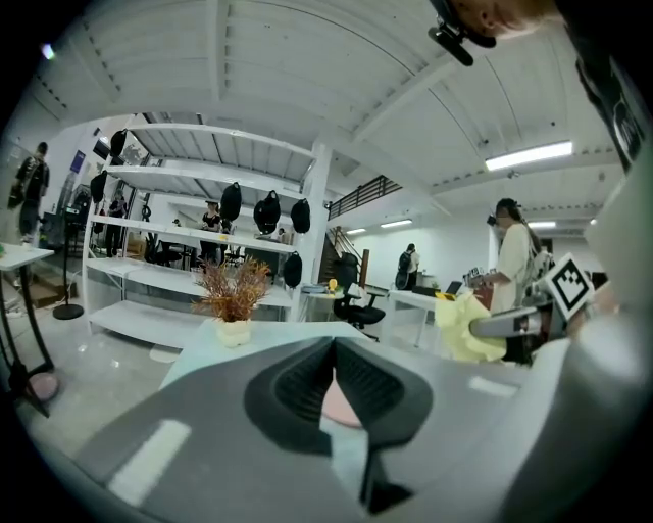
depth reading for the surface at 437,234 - 3.52 m
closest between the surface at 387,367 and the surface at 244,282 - the surface at 387,367
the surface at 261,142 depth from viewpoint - 1.00 m
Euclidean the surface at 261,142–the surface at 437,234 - 4.22 m
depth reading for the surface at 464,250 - 2.90 m
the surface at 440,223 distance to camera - 3.48 m
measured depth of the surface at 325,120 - 1.57 m
